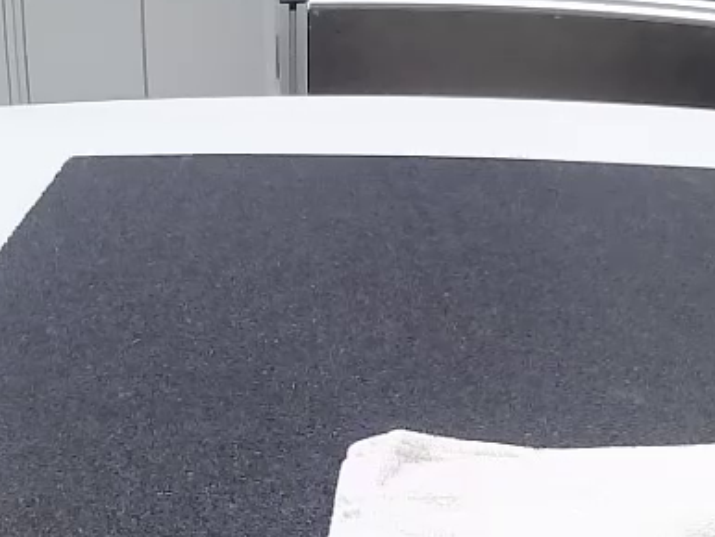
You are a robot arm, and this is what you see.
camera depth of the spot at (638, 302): 62.7 cm
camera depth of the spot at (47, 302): 61.5 cm
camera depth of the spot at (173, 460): 46.8 cm
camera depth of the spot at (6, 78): 356.1 cm
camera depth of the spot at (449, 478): 45.7 cm
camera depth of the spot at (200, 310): 60.8 cm
